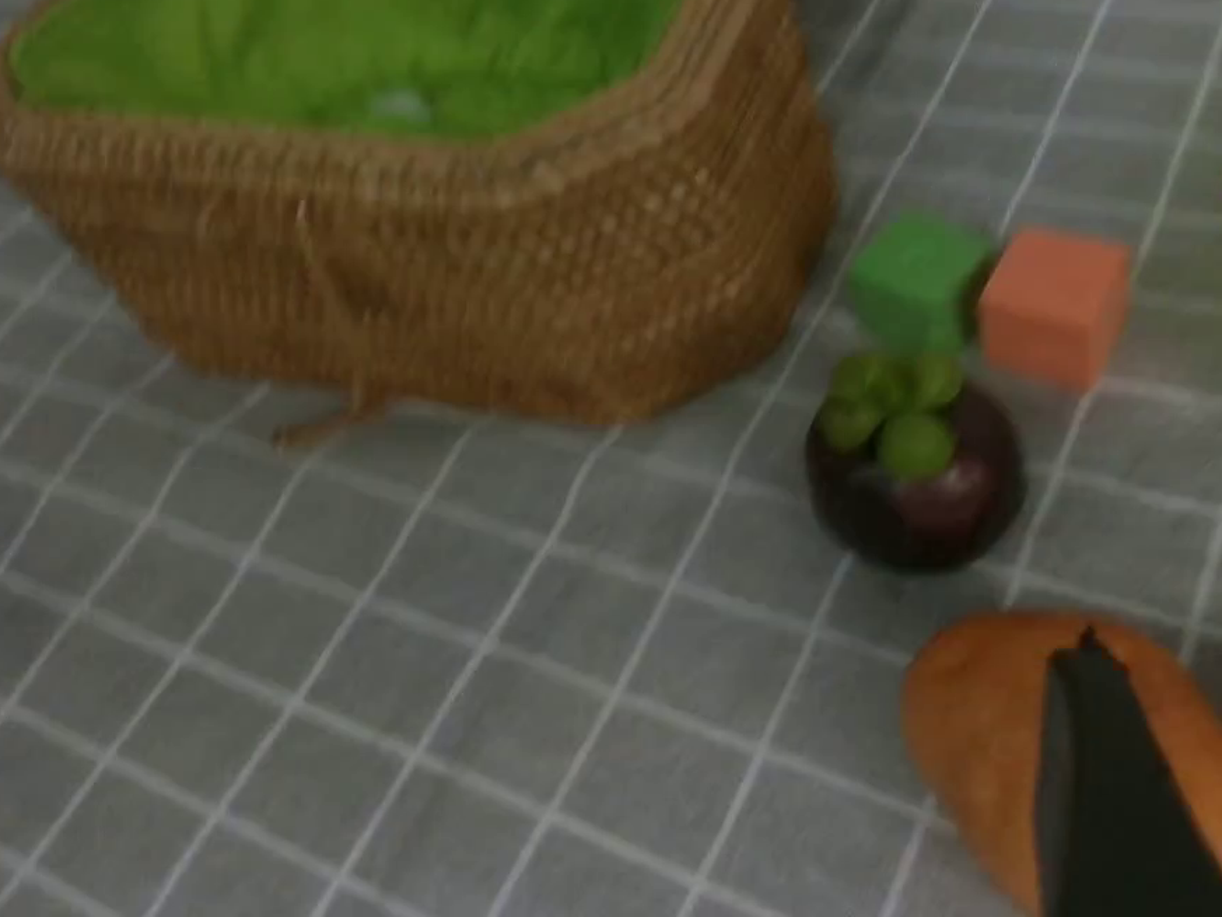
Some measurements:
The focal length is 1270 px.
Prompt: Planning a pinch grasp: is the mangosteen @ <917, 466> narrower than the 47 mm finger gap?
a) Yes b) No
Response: b

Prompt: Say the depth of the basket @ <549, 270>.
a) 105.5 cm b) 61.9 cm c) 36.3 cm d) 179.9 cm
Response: c

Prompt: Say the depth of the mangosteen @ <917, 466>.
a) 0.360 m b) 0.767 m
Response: a

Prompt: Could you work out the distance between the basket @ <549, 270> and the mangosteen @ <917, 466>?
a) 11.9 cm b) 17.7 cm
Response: a

